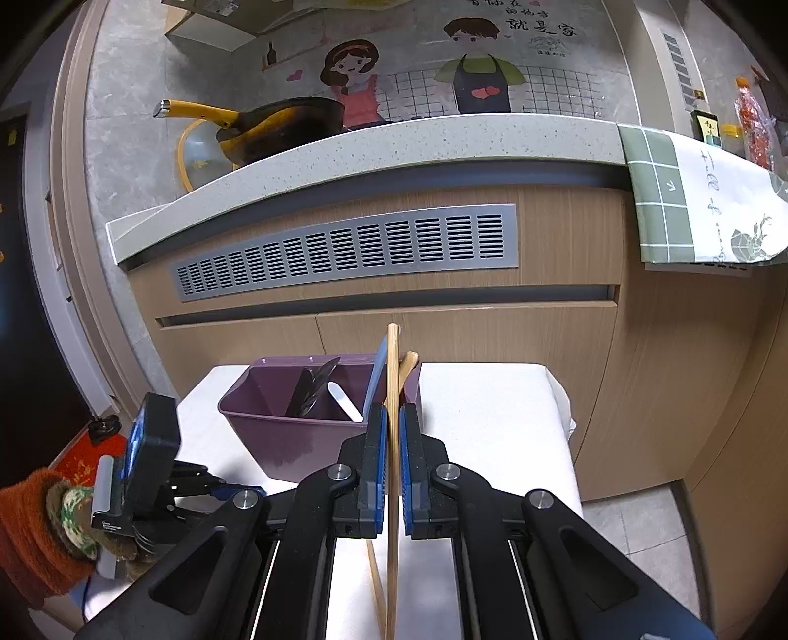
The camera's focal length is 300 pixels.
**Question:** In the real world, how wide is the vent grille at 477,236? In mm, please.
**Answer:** It's about 78 millimeters across.

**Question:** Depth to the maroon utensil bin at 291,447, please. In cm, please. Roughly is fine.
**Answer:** 25 centimeters.

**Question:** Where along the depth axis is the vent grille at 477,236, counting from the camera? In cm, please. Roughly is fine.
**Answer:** Close to 34 centimeters.

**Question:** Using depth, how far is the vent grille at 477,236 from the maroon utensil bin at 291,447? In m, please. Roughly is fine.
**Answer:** Somewhere around 0.31 meters.

